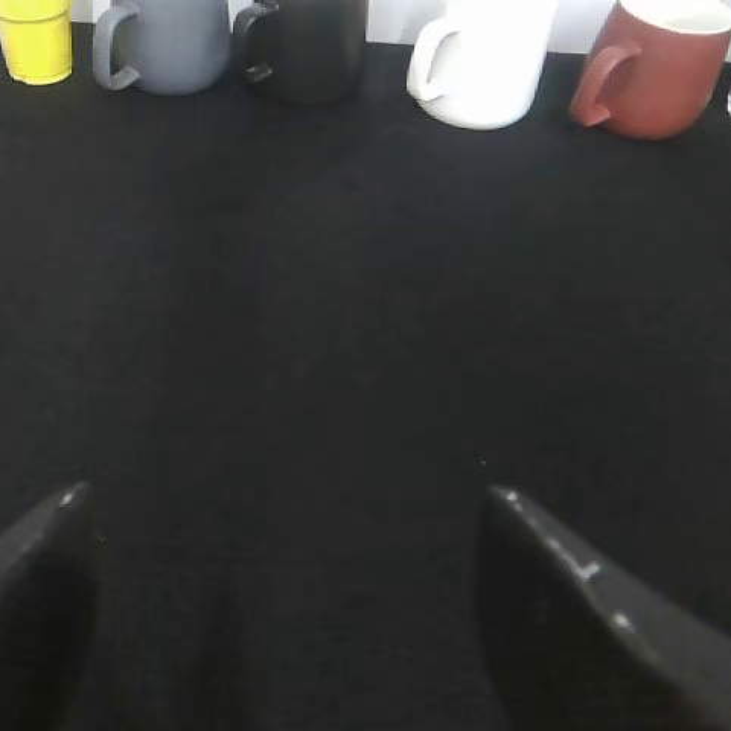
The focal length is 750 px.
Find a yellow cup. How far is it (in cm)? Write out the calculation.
Location: (32, 38)
Endpoints: (0, 43), (72, 43)
Size in pixels = 72 - 0 = 72 px
True size ≈ 4.7 cm
Depth = focal length · true size / size in pixels = 750 · 4.7 / 72 = 49.0 cm
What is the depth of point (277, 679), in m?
0.25
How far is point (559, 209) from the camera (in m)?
0.43
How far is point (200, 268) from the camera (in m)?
0.39
